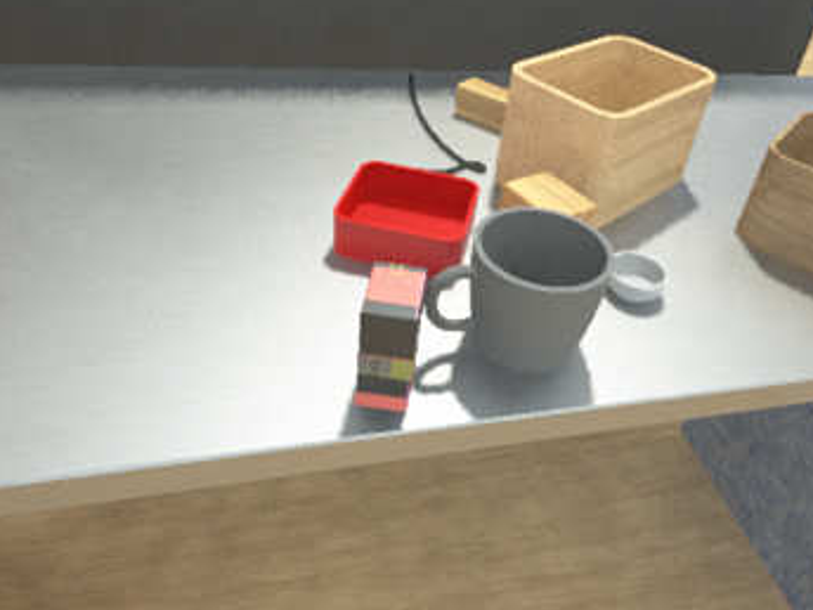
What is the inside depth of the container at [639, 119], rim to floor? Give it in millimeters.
109
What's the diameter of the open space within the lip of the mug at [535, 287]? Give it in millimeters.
90
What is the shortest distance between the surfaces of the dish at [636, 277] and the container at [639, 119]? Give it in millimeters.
61
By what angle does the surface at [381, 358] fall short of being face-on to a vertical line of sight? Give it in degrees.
90
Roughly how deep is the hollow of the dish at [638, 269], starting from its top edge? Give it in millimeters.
17
